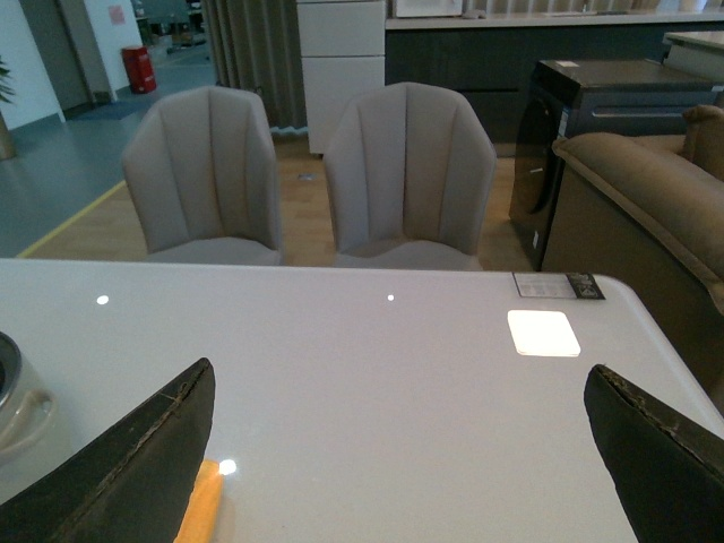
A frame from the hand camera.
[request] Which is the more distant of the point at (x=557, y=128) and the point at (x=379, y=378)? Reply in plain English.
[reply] Checking the point at (x=557, y=128) against the point at (x=379, y=378), the farther from the camera turns out to be the point at (x=557, y=128).
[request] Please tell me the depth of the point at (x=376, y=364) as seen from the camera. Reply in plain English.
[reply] Seen from the camera, the point at (x=376, y=364) lies at a depth of 61.5 cm.
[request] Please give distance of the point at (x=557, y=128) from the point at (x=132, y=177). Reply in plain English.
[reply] In the real scene, the point at (x=557, y=128) and the point at (x=132, y=177) are separated by 158.5 cm, point to point.
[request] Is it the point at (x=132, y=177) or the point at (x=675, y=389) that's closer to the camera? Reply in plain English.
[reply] Of the point at (x=675, y=389) and the point at (x=132, y=177), the one nearer the lens is the point at (x=675, y=389).
